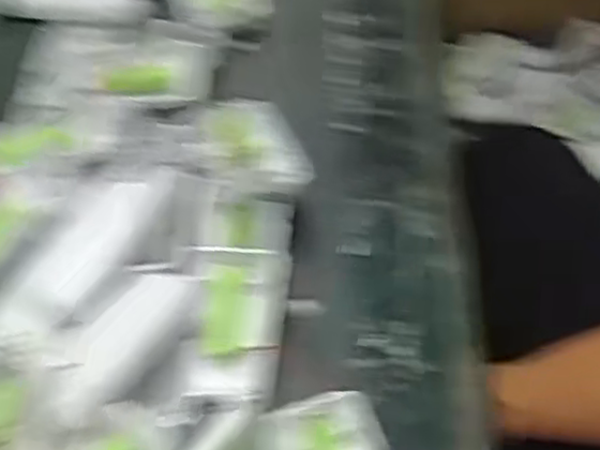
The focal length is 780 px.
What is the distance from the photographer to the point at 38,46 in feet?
1.581

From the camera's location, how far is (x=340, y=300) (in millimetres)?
393

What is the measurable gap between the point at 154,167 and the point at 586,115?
522 mm

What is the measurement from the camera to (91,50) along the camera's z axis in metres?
0.474

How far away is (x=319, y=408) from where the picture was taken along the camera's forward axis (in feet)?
1.157

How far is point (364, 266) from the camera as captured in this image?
40.7 cm

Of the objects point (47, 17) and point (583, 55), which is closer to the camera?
point (47, 17)

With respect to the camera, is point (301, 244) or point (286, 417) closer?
point (286, 417)

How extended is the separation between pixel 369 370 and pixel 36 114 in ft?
0.777

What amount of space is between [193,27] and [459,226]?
0.682 ft

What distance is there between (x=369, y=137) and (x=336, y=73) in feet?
0.168

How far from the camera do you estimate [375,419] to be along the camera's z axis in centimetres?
35.4

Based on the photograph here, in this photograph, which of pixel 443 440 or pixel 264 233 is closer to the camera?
pixel 443 440

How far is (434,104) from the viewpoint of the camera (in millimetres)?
472

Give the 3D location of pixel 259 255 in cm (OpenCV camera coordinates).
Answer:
(-2.0, 1.5, 38.4)

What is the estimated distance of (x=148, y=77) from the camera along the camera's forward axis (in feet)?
1.495

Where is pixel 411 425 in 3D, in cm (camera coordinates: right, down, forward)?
(5.2, 9.3, 35.6)

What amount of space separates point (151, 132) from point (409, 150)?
147 millimetres

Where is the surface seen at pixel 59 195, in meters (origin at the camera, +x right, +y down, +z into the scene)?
(-0.123, -0.015, 0.394)

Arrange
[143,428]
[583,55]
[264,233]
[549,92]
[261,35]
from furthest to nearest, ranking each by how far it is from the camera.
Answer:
[583,55]
[549,92]
[261,35]
[264,233]
[143,428]

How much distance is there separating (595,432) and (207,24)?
0.345 m

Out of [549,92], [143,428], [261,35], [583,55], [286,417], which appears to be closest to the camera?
[143,428]

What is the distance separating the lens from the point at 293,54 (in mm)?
494
